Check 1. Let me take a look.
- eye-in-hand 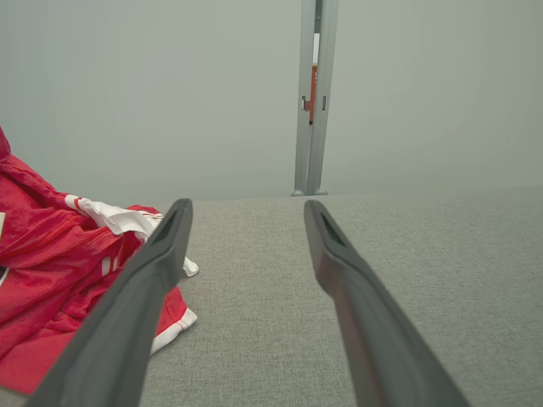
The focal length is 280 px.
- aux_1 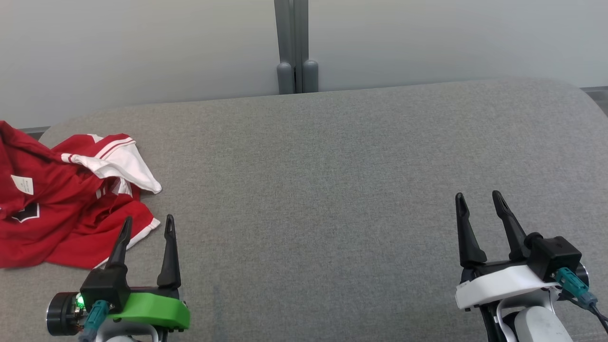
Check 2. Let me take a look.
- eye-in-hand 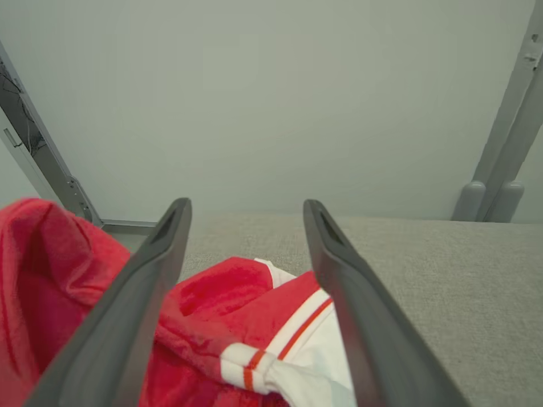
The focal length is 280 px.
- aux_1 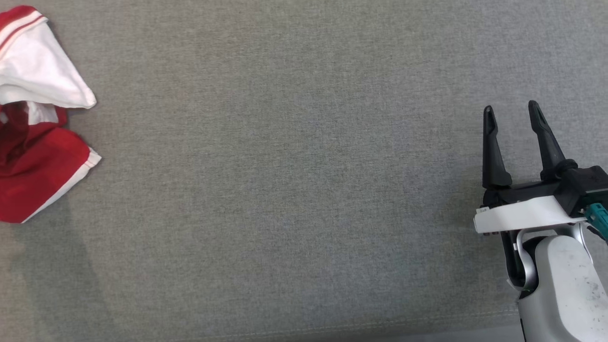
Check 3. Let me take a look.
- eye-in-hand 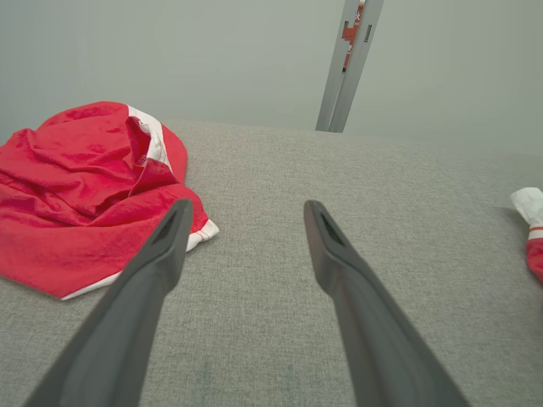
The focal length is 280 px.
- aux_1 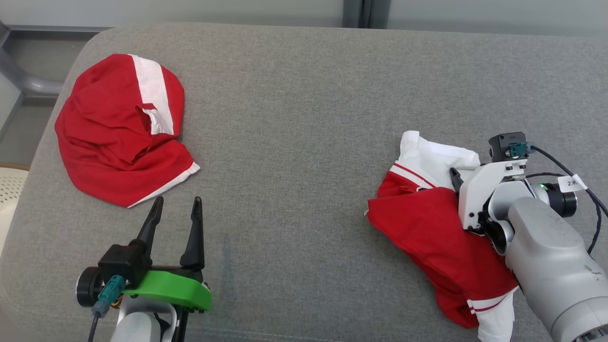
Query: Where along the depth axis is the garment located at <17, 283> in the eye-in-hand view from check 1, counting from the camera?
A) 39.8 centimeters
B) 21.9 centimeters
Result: B) 21.9 centimeters
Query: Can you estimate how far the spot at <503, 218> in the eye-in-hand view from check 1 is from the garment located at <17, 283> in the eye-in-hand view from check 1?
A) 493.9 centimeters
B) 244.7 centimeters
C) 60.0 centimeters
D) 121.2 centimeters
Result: C) 60.0 centimeters
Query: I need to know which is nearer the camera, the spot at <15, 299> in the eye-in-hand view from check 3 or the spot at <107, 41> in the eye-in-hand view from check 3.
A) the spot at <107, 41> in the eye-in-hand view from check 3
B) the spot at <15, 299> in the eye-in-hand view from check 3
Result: B) the spot at <15, 299> in the eye-in-hand view from check 3
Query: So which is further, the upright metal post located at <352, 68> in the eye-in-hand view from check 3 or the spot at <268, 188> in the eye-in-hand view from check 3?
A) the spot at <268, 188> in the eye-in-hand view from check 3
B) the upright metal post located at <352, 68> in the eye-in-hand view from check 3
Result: B) the upright metal post located at <352, 68> in the eye-in-hand view from check 3
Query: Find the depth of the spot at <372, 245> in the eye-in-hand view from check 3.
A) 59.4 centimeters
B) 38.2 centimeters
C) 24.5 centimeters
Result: C) 24.5 centimeters
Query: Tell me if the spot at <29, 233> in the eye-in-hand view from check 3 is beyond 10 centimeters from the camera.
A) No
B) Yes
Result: B) Yes
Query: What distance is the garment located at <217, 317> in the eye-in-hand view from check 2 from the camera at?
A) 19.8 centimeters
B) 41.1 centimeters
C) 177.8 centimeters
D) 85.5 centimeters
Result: A) 19.8 centimeters
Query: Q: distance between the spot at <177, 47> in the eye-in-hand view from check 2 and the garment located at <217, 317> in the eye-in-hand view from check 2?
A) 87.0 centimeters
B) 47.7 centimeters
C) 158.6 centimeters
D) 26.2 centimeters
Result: B) 47.7 centimeters
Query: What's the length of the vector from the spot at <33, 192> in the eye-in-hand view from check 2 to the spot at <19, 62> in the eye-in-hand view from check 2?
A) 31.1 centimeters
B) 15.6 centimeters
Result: A) 31.1 centimeters
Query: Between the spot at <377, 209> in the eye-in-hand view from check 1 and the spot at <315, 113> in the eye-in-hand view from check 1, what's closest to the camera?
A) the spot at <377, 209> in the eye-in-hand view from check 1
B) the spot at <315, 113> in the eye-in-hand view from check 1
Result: A) the spot at <377, 209> in the eye-in-hand view from check 1
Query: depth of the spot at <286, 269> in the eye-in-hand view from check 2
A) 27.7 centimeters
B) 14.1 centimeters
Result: A) 27.7 centimeters
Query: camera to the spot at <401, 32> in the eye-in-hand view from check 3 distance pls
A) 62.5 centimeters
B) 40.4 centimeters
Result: A) 62.5 centimeters
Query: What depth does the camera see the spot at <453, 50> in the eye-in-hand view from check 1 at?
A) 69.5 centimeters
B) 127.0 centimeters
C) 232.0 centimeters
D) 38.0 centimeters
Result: A) 69.5 centimeters
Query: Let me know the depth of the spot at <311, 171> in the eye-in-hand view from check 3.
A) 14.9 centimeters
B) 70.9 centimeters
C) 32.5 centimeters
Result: C) 32.5 centimeters
